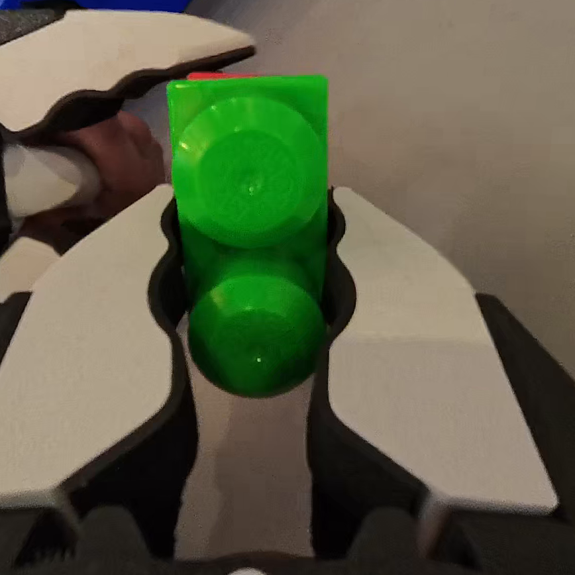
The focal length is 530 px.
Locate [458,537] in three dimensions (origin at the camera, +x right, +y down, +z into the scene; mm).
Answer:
(19, 28, 66)

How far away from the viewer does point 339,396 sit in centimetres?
7.7

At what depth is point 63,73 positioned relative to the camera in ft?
0.494

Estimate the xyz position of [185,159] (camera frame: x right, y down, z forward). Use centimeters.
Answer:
(-1.8, -2.3, 8.9)

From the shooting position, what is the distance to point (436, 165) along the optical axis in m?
0.236

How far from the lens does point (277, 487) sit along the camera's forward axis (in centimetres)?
24.7

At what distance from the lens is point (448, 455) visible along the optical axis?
7.1cm

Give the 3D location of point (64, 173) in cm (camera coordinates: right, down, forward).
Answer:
(-8.5, -4.4, 19.3)

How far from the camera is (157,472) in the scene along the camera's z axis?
7.4cm

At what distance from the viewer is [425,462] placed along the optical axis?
0.070m

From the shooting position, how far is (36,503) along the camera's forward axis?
6.3 centimetres

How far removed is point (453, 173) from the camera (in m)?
0.232
